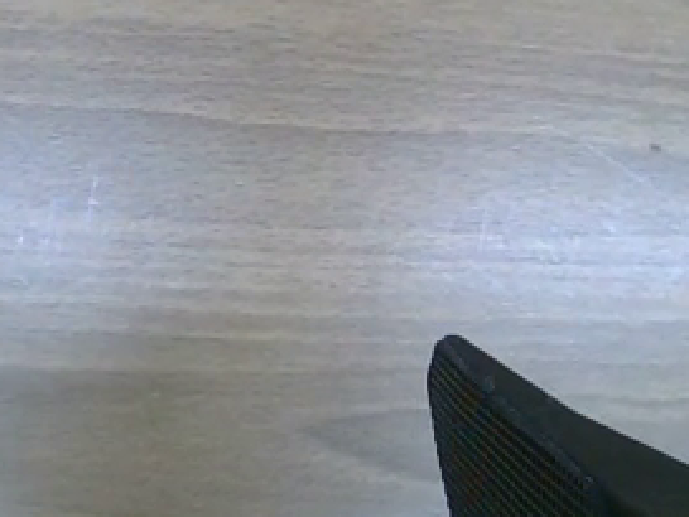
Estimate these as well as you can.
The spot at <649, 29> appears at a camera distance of 28.0 centimetres.
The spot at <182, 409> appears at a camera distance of 24.9 centimetres.
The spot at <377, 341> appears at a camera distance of 26.0 centimetres.
